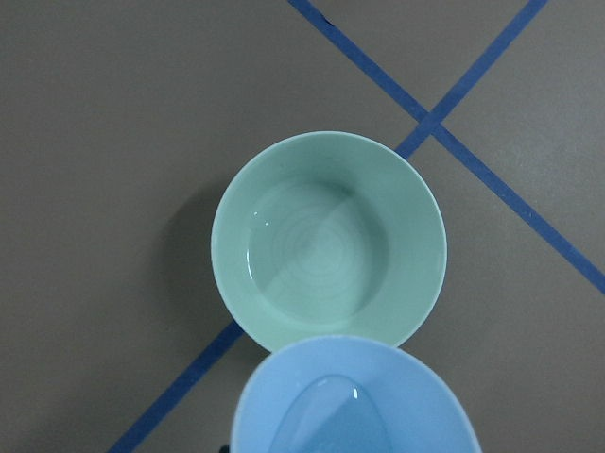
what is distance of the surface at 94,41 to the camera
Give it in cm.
About 26.7 cm
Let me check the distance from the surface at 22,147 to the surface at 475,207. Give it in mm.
About 278 mm
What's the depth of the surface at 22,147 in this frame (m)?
About 0.255 m
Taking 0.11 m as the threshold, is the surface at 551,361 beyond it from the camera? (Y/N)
Y
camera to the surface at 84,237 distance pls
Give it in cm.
About 25.2 cm
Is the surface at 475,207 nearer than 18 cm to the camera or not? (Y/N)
N
